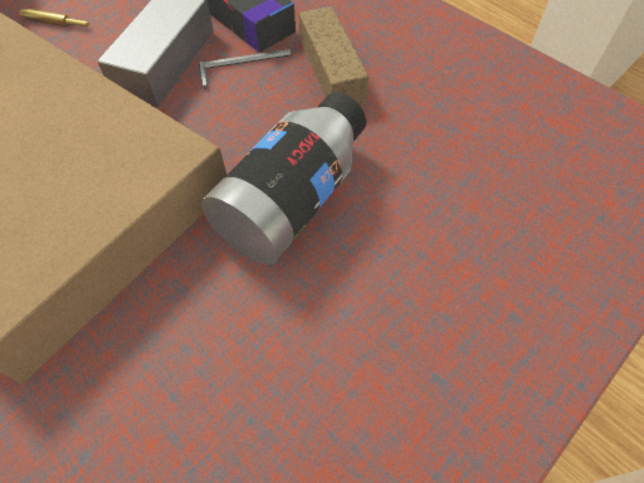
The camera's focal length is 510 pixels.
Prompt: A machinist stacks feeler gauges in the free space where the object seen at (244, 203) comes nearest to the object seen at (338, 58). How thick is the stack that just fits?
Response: 1.9 centimeters

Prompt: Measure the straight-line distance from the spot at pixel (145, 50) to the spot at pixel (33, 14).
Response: 12.9 centimeters

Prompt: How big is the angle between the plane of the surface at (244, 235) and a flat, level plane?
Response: 90 degrees

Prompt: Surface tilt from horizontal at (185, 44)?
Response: 90 degrees

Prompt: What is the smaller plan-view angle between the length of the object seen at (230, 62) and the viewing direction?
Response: 78 degrees

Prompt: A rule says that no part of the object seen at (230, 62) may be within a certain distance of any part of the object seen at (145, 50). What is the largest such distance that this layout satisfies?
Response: 0.7 centimeters

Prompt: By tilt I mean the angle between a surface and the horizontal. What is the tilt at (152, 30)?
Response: 0 degrees

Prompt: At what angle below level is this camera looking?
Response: 58 degrees

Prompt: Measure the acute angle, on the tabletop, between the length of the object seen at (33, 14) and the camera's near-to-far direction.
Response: 75 degrees

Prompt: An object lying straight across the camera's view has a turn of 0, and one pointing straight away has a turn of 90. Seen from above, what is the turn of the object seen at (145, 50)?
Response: 70 degrees

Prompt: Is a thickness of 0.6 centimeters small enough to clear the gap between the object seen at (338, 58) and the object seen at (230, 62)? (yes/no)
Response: yes

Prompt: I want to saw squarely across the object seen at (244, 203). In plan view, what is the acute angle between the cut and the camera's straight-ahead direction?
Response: 56 degrees

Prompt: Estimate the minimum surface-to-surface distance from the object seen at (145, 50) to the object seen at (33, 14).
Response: 5.6 centimeters

